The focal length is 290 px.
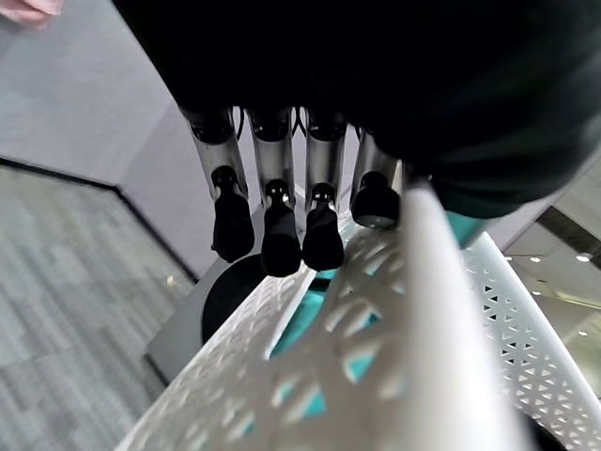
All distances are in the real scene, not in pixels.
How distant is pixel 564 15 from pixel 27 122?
1528mm

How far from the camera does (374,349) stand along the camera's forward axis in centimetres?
6.4

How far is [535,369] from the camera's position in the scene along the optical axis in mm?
208

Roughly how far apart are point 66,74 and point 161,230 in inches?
26.06

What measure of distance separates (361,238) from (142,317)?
3.484 feet

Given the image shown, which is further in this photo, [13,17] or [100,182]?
[100,182]

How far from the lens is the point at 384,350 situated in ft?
0.20

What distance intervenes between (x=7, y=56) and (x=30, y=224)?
53.8 centimetres

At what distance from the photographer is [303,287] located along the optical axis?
0.13 metres

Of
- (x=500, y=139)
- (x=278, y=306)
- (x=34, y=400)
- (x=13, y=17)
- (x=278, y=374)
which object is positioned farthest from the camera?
(x=13, y=17)

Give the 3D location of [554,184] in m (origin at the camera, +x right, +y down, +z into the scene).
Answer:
(0.051, -0.012, 0.060)

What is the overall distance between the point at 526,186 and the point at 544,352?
20.3 centimetres

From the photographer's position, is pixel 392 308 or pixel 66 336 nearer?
pixel 392 308

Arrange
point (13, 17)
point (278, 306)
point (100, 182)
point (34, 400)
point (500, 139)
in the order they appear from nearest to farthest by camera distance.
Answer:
point (500, 139)
point (278, 306)
point (34, 400)
point (13, 17)
point (100, 182)

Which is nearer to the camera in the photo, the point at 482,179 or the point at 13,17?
the point at 482,179

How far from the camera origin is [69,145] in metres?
1.22

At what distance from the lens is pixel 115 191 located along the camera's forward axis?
4.504ft

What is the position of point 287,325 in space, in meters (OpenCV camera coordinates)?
(-0.008, 0.035, 0.125)

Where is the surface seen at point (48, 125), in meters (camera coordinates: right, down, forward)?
(-0.979, -0.448, 1.120)

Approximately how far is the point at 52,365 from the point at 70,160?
94.2cm

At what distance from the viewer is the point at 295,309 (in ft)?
0.42

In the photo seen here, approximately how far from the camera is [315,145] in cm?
10.0

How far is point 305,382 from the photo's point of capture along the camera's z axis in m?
0.07
